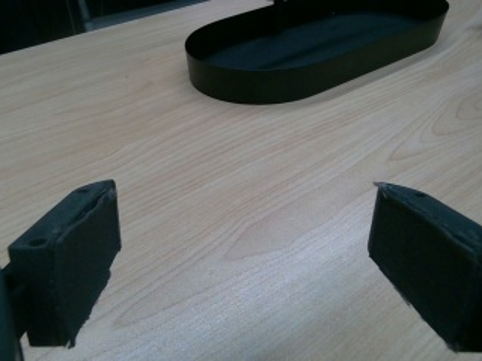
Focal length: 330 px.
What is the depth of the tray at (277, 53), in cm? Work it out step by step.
Physical size: about 22.8 cm
Opposite edges: (187, 51), (417, 51)
Size in the image = 417 - 187 = 230 px
Distance from the camera = focal length * physical size / size in the image = 330 * 22.8 / 230 = 32.7 cm
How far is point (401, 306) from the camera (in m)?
0.140
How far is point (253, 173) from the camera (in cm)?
21.4
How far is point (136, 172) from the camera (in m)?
0.226
